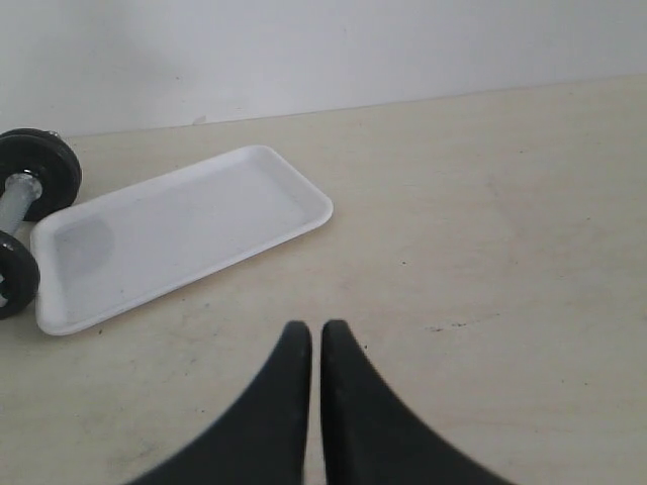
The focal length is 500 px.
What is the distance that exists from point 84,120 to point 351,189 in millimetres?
399

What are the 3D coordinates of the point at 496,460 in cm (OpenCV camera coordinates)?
(9.0, 12.3, 25.9)

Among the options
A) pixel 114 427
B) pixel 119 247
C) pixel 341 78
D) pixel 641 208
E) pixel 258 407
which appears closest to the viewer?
pixel 258 407

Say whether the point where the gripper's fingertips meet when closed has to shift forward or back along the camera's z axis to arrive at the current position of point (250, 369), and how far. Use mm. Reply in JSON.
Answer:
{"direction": "forward", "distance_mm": 207}

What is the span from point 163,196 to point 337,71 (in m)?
0.26

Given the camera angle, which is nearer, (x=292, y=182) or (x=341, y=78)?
(x=292, y=182)

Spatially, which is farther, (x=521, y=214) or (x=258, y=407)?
(x=521, y=214)

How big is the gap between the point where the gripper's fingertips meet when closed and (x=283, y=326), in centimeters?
23.8

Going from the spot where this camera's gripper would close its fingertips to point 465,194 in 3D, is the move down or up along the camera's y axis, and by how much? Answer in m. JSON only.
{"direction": "up", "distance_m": 0.056}

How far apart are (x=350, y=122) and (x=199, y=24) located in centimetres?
20.9

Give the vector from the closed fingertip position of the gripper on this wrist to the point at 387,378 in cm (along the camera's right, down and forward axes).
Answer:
(4.1, 6.5, 18.7)

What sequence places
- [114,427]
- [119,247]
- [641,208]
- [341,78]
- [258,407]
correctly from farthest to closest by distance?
[341,78], [119,247], [641,208], [114,427], [258,407]

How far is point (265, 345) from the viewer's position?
0.34 metres

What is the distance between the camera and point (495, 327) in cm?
32.8

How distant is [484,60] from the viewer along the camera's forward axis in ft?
1.98

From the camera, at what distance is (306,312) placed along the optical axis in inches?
14.22

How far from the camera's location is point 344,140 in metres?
0.58

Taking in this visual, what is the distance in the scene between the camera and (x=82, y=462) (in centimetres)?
29.1

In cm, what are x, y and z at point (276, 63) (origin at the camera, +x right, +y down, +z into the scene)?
(-5.5, -19.3, 61.1)

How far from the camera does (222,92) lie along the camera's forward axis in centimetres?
63.6

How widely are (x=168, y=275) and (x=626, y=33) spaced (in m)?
0.57

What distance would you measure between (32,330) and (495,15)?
55.9 centimetres

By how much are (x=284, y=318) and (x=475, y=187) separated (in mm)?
224

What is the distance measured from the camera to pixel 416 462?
0.06 meters

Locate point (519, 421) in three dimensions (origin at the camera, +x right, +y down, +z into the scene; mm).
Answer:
(108, 110, 274)

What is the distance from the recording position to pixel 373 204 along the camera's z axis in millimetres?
463

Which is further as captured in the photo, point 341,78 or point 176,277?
point 341,78
